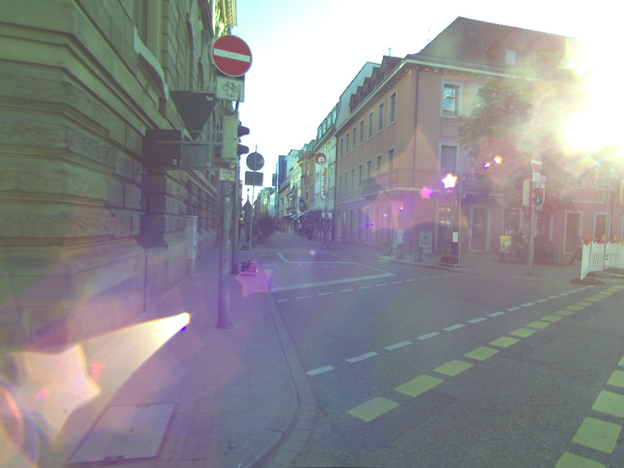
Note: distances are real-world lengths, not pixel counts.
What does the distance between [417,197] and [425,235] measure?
2.30m

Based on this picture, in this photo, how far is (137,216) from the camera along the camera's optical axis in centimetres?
728

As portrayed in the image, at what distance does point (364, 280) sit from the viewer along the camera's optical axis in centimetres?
1110

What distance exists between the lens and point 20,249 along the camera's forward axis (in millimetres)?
3618

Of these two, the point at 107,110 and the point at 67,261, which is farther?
the point at 107,110

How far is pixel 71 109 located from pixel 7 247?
1.34m

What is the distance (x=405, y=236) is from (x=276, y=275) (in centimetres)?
1294

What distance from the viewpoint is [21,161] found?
11.8 feet

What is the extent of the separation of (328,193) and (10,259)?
137 feet

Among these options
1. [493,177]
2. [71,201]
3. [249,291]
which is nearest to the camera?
[71,201]

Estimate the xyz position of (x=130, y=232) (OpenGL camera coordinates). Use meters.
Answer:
(-2.72, 0.02, -6.01)

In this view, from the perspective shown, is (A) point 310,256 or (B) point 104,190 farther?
(A) point 310,256

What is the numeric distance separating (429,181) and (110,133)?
68.3ft

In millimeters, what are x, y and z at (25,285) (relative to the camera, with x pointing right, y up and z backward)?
(-2469, -430, -3512)

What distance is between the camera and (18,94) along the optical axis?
3.54 m

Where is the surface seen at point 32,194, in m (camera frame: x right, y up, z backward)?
(-2.48, 0.34, -3.63)

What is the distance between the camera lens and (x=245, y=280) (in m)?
10.5

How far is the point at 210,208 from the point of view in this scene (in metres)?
23.1

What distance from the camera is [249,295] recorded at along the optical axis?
8.39 m

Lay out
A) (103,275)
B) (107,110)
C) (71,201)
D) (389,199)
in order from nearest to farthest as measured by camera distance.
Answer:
(71,201)
(103,275)
(107,110)
(389,199)

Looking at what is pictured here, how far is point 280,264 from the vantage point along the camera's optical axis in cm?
1593

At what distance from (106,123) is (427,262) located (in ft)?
44.6
